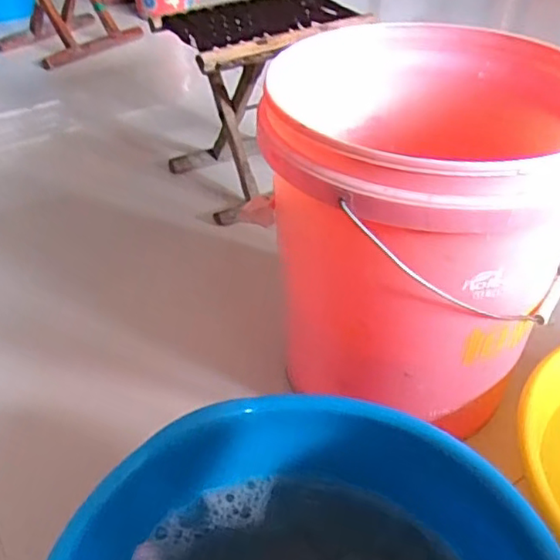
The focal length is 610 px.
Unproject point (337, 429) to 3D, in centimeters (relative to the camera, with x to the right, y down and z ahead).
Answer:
(4.8, 12.4, 51.4)

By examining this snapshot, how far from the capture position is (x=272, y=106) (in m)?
0.498

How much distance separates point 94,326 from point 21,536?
0.291 metres

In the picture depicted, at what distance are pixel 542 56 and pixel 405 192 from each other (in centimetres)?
29.7

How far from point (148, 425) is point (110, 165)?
642mm

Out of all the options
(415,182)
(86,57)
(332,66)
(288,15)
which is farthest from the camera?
(86,57)

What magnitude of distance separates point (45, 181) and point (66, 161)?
3.94 inches

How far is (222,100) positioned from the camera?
1.009 m

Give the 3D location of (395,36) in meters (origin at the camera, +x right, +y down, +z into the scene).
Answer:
(0.126, -0.264, 0.662)

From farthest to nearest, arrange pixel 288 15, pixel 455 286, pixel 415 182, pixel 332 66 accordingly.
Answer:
1. pixel 288 15
2. pixel 332 66
3. pixel 455 286
4. pixel 415 182

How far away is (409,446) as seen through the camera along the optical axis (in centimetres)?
49.7

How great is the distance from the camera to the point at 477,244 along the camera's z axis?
1.499 ft

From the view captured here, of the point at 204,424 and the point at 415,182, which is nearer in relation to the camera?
the point at 415,182

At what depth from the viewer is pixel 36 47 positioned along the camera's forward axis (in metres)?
1.691

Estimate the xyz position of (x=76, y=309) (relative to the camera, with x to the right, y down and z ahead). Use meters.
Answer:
(-0.279, 0.040, 0.848)

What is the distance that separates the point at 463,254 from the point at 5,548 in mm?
503

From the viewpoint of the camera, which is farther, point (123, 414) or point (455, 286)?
point (123, 414)

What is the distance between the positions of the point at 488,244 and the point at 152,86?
1.351m

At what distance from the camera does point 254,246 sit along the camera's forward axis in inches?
38.03

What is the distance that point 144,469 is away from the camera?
18.91 inches

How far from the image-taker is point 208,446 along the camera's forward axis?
510mm

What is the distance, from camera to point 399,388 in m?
0.589
